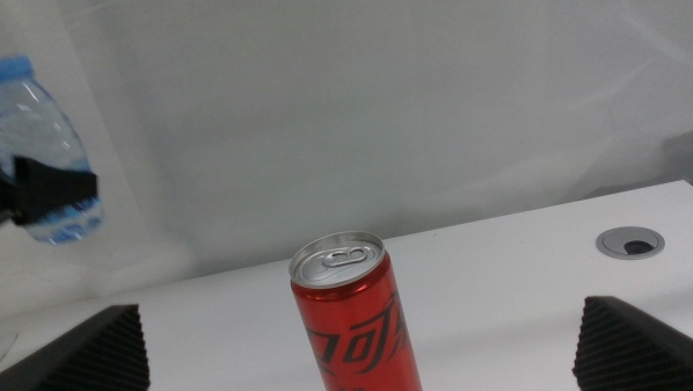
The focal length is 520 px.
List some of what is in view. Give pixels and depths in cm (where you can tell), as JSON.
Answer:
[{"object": "can", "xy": [357, 327], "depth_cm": 26.1}, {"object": "bottle", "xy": [38, 134]}]

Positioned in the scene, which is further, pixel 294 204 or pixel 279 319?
pixel 294 204

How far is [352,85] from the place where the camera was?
0.56 meters

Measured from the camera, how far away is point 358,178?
602 millimetres

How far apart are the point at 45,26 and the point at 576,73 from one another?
55.0 centimetres

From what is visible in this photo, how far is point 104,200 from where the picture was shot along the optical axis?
1.951 feet

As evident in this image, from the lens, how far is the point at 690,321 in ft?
1.25

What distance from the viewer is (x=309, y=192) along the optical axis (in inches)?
23.88

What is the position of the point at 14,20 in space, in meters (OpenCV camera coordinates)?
(-0.326, -0.172, 0.513)

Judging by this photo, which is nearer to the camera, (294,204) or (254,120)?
(254,120)

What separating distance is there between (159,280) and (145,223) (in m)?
0.08

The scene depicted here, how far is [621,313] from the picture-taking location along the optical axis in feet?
0.34

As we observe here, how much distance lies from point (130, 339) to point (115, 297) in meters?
0.58

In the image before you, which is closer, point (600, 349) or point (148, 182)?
point (600, 349)

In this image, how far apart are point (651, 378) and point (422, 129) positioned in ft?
1.64

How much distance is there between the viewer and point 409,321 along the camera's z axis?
0.46m

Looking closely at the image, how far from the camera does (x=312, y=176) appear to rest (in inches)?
23.59

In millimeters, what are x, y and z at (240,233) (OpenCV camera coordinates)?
(-127, 46, 625)
